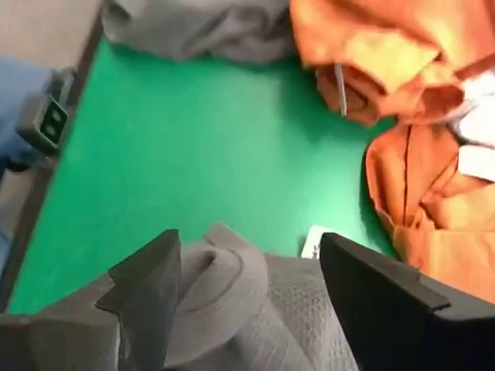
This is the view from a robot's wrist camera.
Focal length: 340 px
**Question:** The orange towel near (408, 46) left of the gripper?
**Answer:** No.

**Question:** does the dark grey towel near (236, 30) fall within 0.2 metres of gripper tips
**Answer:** No.

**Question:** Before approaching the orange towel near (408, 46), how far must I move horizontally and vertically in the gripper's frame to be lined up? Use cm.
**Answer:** 16 centimetres right; 7 centimetres up.

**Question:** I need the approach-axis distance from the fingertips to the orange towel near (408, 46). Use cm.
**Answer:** About 24 centimetres.

